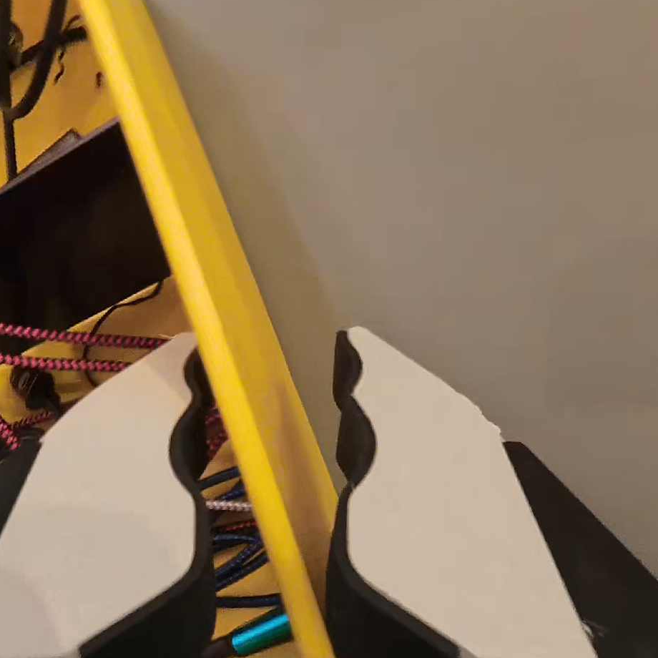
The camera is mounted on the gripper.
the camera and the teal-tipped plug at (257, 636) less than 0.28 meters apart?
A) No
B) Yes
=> B
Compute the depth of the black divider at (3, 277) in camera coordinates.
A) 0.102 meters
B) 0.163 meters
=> B
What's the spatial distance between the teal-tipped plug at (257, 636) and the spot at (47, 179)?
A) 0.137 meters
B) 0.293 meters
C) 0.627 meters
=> A
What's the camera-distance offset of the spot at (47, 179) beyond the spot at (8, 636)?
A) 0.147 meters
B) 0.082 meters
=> B
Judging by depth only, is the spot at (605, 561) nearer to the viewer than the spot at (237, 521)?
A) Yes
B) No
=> A
